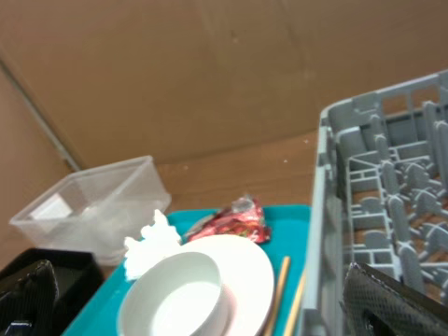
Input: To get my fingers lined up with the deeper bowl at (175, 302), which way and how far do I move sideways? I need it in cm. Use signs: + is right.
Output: -2.9
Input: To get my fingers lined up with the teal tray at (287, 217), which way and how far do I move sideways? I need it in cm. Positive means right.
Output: 11.8
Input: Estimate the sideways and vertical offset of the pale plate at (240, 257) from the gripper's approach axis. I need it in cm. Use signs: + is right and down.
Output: (4.9, 18.3)
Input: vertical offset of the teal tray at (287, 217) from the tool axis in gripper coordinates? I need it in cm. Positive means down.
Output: 16.2
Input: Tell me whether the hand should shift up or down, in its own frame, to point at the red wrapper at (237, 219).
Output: down
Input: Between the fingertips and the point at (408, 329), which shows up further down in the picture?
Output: the point at (408, 329)
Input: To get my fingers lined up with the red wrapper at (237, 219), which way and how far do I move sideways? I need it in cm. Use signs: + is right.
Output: 5.0
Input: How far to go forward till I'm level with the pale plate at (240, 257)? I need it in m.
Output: 0.219
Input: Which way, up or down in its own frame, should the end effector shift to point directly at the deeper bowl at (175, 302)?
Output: down
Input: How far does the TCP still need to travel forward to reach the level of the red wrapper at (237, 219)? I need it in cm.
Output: 27.2
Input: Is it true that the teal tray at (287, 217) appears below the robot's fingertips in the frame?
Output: no
